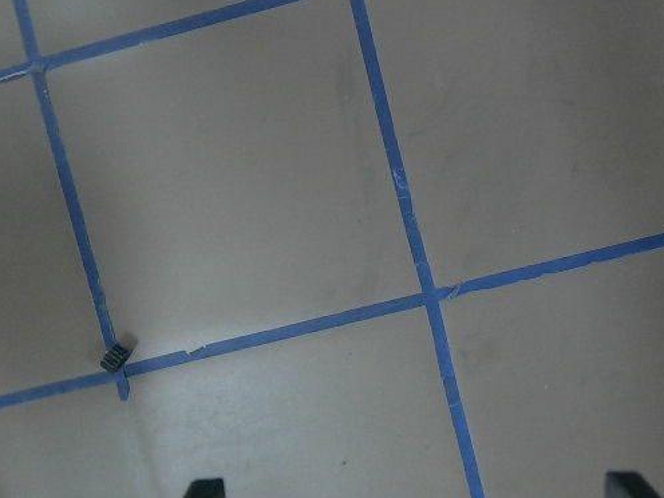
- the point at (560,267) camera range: 45.3 cm
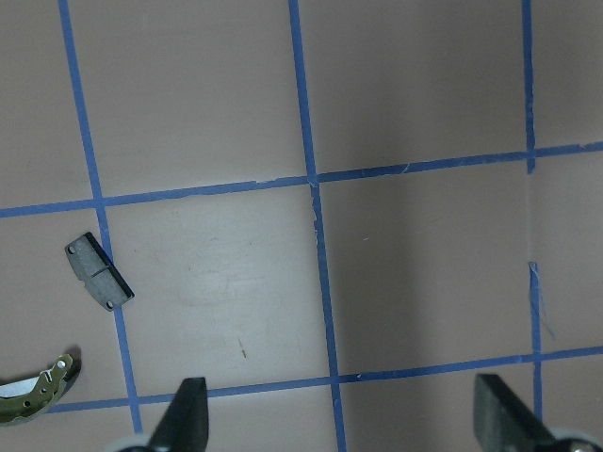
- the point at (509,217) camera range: 49.3 cm
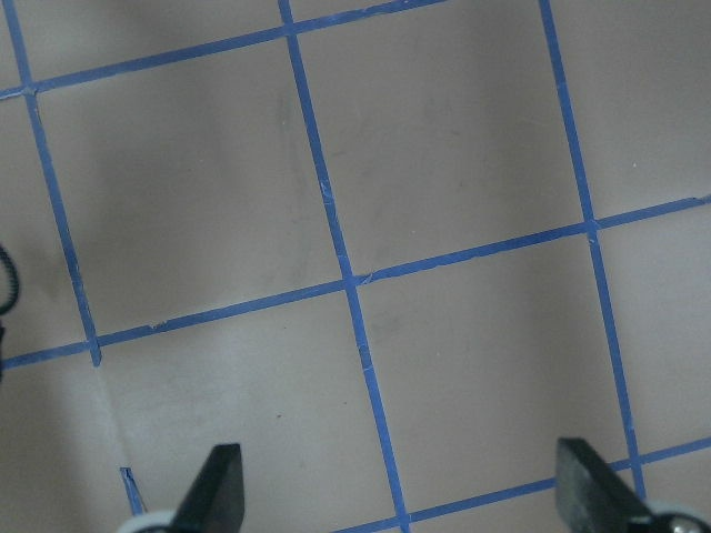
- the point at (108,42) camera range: 46.8 cm
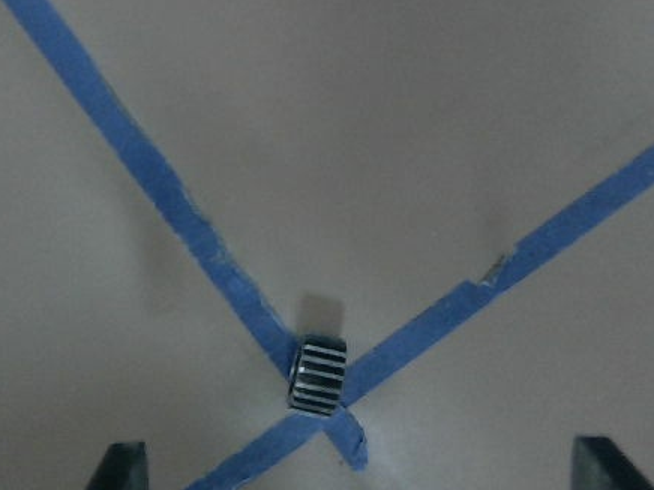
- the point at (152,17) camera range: 18.3 cm
